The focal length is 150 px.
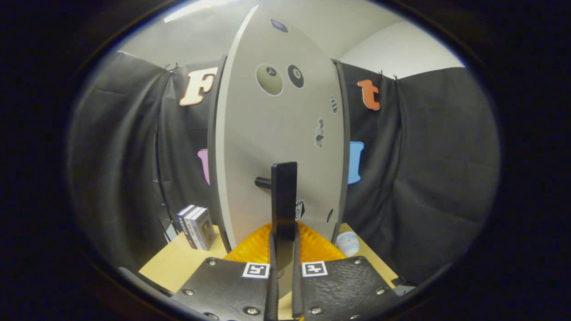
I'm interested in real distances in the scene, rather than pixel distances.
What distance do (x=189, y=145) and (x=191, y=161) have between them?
0.317 feet

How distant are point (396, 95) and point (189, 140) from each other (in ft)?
4.173

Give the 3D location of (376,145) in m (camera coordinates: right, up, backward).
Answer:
(0.533, 0.109, -0.748)

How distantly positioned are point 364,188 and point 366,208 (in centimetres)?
16.7

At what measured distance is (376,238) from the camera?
79.8 cm

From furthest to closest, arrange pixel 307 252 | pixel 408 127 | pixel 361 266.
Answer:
1. pixel 408 127
2. pixel 307 252
3. pixel 361 266

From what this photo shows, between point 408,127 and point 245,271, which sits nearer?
point 245,271

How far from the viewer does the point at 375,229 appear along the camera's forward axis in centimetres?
81.9

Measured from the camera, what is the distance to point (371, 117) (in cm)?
72.4

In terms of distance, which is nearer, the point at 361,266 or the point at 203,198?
the point at 361,266

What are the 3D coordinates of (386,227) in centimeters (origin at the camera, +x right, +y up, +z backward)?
(69.0, -51.9, -73.6)

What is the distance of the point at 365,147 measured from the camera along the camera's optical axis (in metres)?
0.753

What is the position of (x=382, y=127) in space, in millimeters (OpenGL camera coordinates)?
(571, 232, -725)

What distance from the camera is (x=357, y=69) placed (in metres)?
0.672

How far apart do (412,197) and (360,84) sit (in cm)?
81.4

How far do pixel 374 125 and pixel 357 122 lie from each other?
0.117 meters

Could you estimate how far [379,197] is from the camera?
0.788 meters

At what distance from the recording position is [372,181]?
2.499 feet

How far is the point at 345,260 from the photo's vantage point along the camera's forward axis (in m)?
0.062

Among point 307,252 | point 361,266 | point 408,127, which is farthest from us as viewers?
point 408,127

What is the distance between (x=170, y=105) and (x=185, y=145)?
0.317 metres

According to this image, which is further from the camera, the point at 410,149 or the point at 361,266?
the point at 410,149

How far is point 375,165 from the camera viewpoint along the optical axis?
75.6 cm
